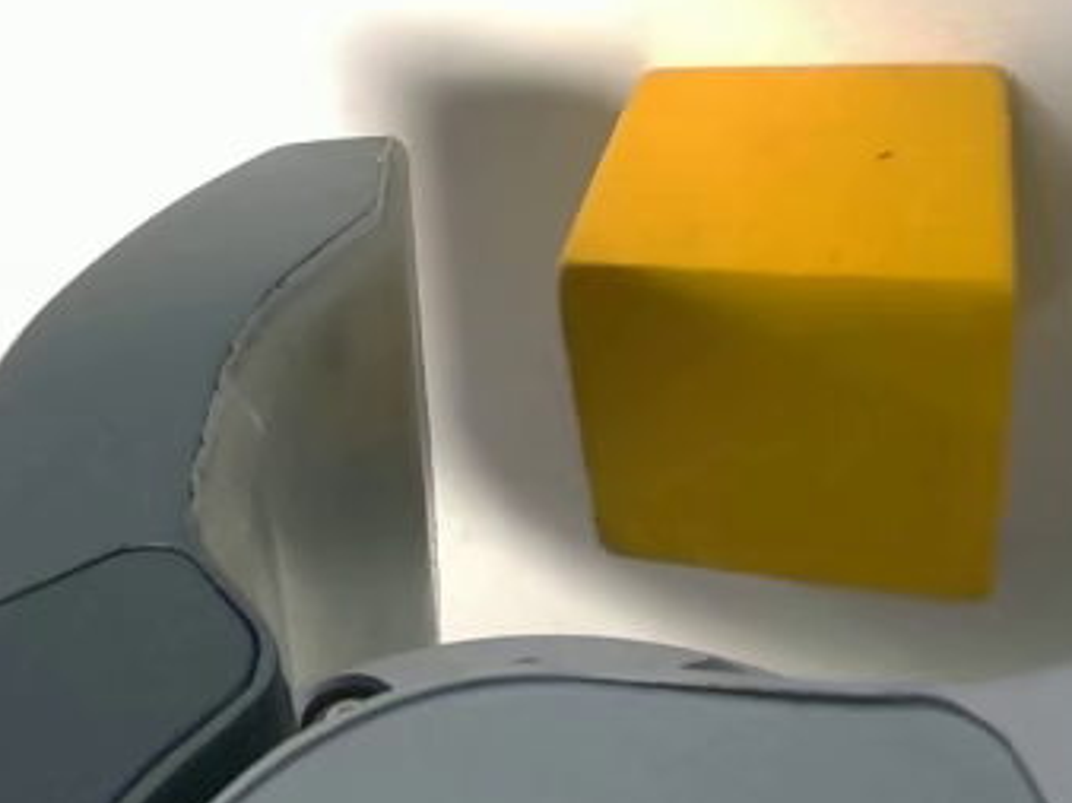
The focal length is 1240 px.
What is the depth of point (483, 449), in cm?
19.4
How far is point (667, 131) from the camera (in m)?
0.131
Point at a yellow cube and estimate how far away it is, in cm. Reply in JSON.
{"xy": [804, 318], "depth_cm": 10.8}
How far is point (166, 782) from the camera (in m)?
0.063
